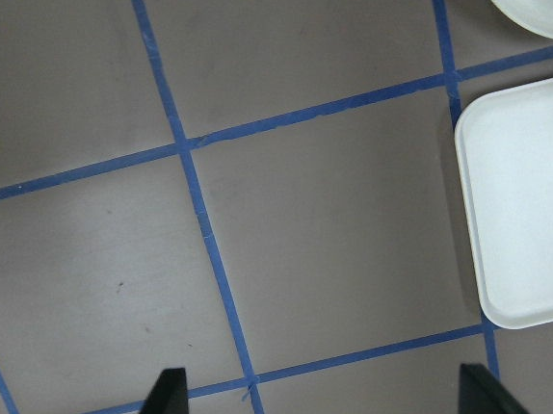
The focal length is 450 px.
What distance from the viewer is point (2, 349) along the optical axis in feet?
1.455

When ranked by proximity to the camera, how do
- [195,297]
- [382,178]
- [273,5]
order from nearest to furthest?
[273,5] < [382,178] < [195,297]

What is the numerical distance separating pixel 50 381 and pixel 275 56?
0.384 meters

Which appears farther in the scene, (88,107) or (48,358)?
(48,358)

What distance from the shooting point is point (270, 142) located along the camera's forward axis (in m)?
0.395

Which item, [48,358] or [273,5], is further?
[48,358]

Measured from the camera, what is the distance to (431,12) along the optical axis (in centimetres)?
36.9

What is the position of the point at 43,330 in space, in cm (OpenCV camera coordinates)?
(-22.6, 12.1, 43.8)

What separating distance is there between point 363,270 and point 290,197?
3.85 inches

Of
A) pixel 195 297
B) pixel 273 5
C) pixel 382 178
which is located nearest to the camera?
pixel 273 5

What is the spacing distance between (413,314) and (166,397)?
0.347 meters

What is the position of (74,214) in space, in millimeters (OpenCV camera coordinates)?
(-184, 7, 412)

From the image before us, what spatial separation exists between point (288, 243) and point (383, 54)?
184mm

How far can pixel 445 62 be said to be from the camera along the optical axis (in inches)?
14.85

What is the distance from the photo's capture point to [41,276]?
426 mm

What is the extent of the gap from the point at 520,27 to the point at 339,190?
0.202 meters

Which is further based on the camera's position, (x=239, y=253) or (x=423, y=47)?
(x=239, y=253)

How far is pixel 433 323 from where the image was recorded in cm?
42.9

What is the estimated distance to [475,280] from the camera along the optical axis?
1.374ft

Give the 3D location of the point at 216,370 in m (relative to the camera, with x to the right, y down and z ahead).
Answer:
(-0.060, 0.162, 0.444)

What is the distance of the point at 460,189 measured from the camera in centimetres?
40.0

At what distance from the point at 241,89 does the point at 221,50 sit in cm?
3.5

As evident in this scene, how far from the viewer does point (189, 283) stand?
16.73 inches
